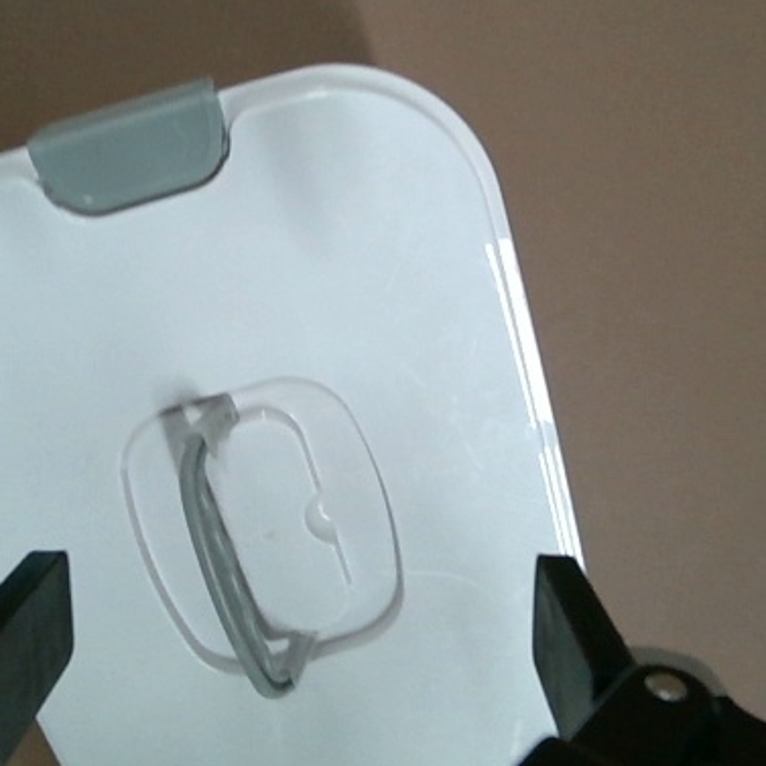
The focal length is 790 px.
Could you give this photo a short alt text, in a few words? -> White lid with grey handle, seen from above
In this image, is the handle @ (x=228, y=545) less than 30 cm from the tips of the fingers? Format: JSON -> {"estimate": true}
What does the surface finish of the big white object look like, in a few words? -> Smooth and glossy
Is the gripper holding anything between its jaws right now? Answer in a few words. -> No, nothing appears gripped
